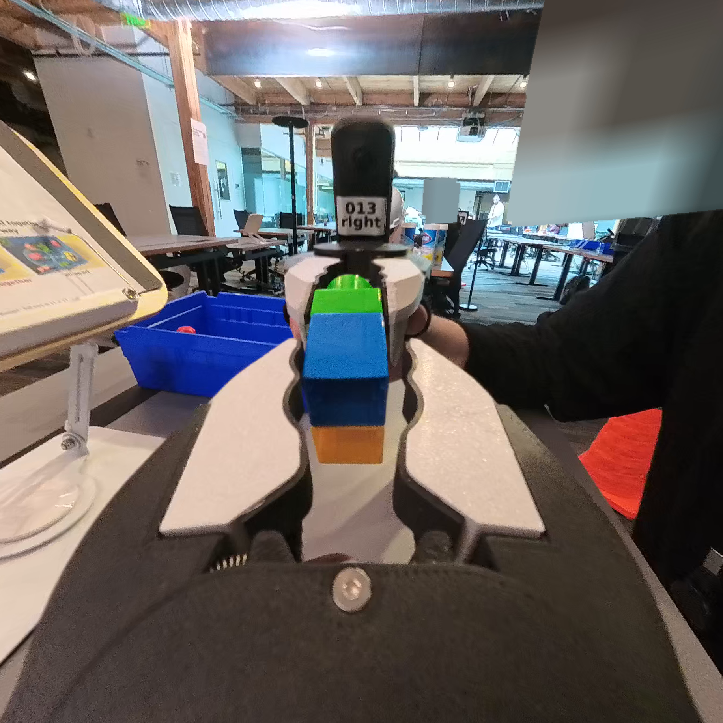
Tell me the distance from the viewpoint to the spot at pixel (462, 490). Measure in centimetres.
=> Approx. 6.8 cm.
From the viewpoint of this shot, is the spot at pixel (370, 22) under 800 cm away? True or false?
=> True.
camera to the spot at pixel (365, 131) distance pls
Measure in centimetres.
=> Approx. 21.7 cm.
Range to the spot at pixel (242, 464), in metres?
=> Approx. 0.072 m.
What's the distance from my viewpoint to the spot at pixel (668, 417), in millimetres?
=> Approx. 277 mm.
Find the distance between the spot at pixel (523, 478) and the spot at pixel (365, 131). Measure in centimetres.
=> Approx. 23.4 cm.
